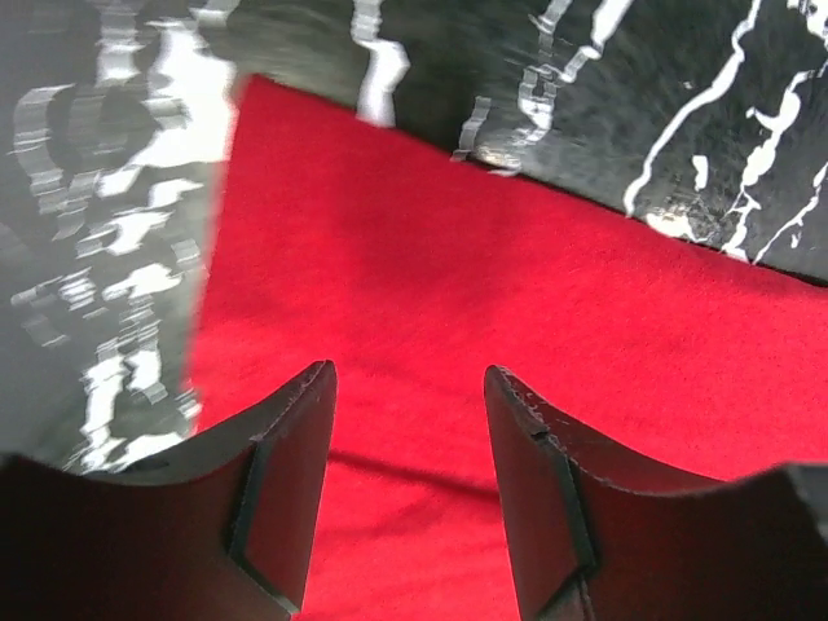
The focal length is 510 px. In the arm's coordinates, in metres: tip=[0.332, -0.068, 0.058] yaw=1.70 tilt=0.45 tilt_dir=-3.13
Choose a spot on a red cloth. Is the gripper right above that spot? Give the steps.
Red cloth: at (381, 258)
Where the gripper would land: (404, 324)
Gap right in the picture ~ -0.008 m
Gap up in the picture ~ 0.025 m
Picture right, in the arm's axes = (cos(yaw), sin(yaw)) = (cos(1.70), sin(1.70)) = (-0.129, 0.992)
Picture up, in the arm's axes = (-sin(yaw), cos(yaw)) = (-0.992, -0.129)
Move = gap right * picture right + gap up * picture up = -0.008 * (-0.129, 0.992) + 0.025 * (-0.992, -0.129) = (-0.024, -0.011) m
New position = tip + move = (0.332, -0.068) + (-0.024, -0.011) = (0.308, -0.079) m
Distance to move = sqrt((-0.024)**2 + (-0.011)**2) = 0.026 m
Lined up (within 0.02 m)? 0.026 >= 0.02, so no
